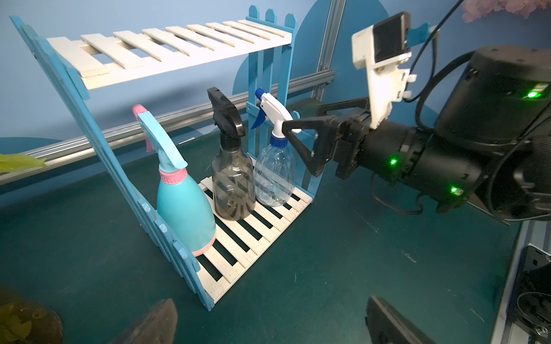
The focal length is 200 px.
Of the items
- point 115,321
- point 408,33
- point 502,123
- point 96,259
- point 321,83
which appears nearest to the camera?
point 502,123

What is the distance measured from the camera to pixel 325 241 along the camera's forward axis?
376 millimetres

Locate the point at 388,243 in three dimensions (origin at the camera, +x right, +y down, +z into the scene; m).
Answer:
(0.223, 0.133, 0.388)

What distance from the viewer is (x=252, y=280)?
12.22 inches

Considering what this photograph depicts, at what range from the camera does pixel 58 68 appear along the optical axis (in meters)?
0.141

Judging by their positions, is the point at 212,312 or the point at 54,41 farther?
the point at 212,312

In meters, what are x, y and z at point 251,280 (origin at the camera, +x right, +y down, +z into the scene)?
(-0.039, 0.166, 0.311)

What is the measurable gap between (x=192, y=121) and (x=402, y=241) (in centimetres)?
54.1

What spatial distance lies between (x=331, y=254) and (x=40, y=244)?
0.502m

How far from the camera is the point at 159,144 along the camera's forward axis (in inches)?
8.22

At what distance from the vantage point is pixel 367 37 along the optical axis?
7.70 inches

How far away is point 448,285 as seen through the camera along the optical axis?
1.119 ft

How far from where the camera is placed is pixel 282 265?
333 millimetres

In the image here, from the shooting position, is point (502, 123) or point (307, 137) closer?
point (502, 123)

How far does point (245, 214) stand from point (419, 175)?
10.44 inches

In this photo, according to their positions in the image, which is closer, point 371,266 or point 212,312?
point 212,312

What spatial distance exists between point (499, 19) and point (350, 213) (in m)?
0.514

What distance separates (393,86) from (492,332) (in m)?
0.388

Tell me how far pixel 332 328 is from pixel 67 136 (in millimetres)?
587

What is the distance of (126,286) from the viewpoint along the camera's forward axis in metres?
0.286

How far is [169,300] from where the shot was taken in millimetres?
88

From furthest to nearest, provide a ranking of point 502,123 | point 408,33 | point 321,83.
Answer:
point 321,83, point 408,33, point 502,123

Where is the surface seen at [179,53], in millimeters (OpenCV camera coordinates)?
(-99, -112, 210)
